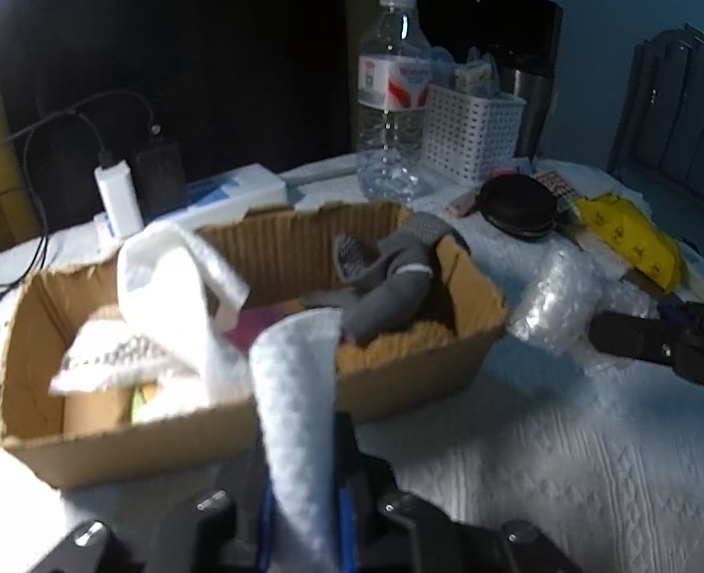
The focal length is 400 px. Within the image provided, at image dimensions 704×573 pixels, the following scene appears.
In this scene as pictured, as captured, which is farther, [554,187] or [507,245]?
[554,187]

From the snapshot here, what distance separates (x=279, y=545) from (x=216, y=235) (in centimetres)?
20.3

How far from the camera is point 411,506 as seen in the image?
0.247 feet

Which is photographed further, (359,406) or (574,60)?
(574,60)

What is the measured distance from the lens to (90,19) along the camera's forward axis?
46.0cm

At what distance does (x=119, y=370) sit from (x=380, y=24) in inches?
13.88

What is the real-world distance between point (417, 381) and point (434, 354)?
0.024 m

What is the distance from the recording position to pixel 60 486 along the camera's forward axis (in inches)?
5.87

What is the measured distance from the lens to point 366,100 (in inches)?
14.12

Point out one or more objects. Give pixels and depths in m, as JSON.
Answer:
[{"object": "white foam sheet", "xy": [305, 427], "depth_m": 0.085}, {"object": "cardboard box", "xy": [188, 433], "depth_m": 0.148}]

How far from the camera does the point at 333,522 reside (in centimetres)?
7.7

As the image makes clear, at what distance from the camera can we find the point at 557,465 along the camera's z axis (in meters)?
0.200

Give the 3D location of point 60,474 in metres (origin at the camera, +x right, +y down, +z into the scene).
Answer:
(-0.141, 0.090, 0.140)

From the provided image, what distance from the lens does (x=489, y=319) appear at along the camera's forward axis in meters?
0.213

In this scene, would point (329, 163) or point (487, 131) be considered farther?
point (329, 163)

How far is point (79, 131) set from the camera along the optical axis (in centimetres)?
55.3

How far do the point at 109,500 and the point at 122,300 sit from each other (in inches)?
4.27

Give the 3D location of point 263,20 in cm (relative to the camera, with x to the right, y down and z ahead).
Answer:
(-16.8, -58.1, 71.1)
